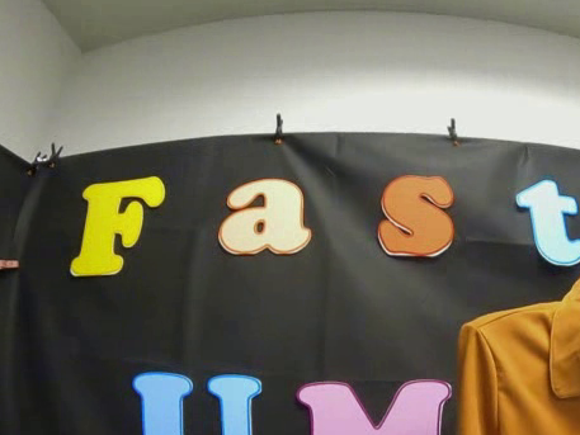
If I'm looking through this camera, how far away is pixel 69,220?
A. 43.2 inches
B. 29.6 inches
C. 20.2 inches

A

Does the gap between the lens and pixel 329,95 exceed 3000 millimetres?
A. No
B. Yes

A

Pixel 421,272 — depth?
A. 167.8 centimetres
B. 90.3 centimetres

B

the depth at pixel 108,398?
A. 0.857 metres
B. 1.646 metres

A

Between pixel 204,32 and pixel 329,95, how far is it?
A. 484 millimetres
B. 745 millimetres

B

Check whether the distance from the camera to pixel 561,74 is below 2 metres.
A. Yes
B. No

A

